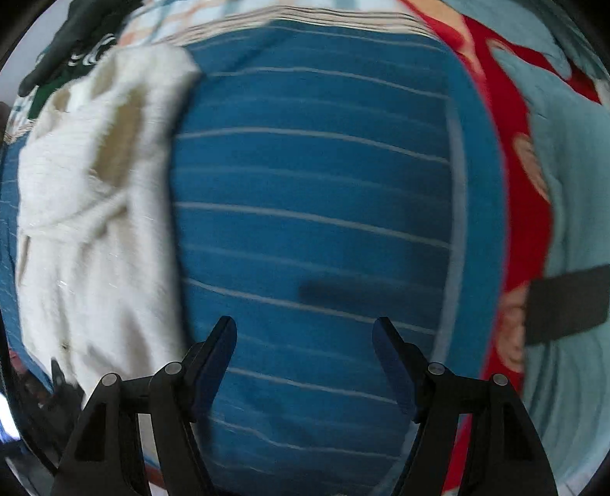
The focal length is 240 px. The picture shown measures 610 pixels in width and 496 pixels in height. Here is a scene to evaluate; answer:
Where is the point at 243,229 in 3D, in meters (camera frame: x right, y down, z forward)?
(-0.037, -0.011, 0.143)

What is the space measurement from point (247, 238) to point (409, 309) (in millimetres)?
108

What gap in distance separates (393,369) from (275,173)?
12.1 centimetres

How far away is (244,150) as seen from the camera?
0.141 metres

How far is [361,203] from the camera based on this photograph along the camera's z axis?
13.5 centimetres

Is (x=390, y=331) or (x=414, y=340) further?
(x=414, y=340)

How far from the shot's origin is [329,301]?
0.454 ft

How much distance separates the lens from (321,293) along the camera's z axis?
13.9cm

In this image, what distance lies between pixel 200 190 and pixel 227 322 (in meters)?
0.091

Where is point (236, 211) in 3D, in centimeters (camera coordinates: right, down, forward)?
(-4.2, -2.2, 14.3)

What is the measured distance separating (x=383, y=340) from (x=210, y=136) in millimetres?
161

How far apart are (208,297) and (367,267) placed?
10.3 centimetres

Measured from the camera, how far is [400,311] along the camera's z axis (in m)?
0.134

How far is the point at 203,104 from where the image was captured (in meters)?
0.145

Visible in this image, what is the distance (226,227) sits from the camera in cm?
14.4

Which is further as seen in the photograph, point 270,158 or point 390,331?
point 270,158

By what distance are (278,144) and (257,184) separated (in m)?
0.028

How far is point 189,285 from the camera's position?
0.486 ft

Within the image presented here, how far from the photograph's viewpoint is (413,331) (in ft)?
0.438

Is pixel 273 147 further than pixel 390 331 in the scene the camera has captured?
Yes

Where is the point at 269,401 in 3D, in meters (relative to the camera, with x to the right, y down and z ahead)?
(-0.025, 0.109, 0.145)
